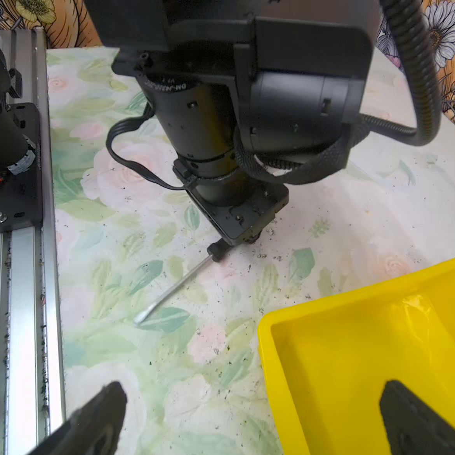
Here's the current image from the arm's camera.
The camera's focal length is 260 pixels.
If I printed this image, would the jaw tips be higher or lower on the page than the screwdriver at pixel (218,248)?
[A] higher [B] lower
[B] lower
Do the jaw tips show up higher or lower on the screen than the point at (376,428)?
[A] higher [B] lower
[A] higher
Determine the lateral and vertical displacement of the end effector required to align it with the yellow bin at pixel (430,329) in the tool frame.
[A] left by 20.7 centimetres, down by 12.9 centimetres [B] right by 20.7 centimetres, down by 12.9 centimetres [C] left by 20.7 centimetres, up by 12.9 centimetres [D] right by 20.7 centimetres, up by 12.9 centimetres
[B] right by 20.7 centimetres, down by 12.9 centimetres
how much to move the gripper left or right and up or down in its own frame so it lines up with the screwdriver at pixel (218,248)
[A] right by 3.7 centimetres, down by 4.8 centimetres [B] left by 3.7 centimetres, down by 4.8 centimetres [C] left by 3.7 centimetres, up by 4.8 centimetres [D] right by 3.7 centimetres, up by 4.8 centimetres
[B] left by 3.7 centimetres, down by 4.8 centimetres
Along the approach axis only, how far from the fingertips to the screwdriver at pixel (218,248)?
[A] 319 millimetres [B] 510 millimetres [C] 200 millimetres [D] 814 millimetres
[C] 200 millimetres
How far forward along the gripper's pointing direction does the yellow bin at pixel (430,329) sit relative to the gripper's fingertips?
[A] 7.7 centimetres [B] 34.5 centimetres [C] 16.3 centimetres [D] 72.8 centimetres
[C] 16.3 centimetres
